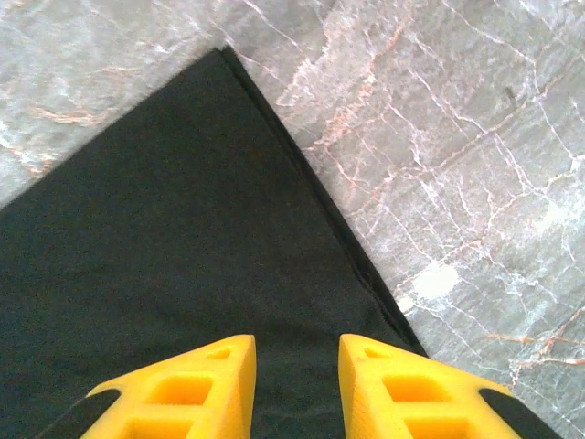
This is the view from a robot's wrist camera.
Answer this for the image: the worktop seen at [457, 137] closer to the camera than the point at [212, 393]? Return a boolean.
False

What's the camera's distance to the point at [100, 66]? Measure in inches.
5.3 inches

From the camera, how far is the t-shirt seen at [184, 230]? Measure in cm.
14.5 centimeters

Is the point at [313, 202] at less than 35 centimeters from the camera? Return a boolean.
True

